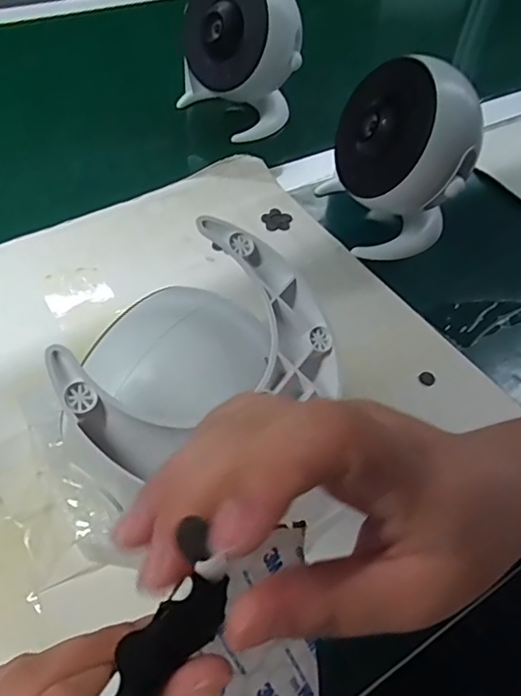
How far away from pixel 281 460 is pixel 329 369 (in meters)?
0.131

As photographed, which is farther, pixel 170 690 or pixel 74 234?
pixel 74 234

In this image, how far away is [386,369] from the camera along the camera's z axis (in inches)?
16.20

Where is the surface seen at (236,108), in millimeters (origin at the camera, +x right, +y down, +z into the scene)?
(-27, -269, 624)

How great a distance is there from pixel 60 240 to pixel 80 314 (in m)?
0.079

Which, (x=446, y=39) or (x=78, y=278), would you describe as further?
(x=446, y=39)

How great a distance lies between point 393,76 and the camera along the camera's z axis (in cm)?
41.5

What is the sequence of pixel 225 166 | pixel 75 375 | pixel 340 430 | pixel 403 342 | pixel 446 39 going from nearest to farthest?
pixel 340 430 < pixel 75 375 < pixel 403 342 < pixel 225 166 < pixel 446 39

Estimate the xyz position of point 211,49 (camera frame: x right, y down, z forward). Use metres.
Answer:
(-0.047, -0.290, 0.540)

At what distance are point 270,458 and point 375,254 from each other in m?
0.370

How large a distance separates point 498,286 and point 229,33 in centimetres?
34.1

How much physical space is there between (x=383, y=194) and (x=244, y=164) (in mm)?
143

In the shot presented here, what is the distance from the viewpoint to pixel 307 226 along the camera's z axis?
48.4cm

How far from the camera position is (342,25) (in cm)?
161.3

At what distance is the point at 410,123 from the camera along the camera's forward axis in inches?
15.92

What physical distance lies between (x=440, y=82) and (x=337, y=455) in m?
0.361

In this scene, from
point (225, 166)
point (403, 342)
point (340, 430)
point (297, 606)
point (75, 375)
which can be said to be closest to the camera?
point (340, 430)

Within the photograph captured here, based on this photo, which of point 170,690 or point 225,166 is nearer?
point 170,690

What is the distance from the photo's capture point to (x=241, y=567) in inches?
7.65

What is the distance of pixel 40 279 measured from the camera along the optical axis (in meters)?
0.426

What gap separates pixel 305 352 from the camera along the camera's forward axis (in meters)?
0.245

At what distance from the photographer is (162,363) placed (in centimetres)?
24.3

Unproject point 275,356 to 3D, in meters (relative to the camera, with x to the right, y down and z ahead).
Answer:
(0.006, 0.004, 0.236)
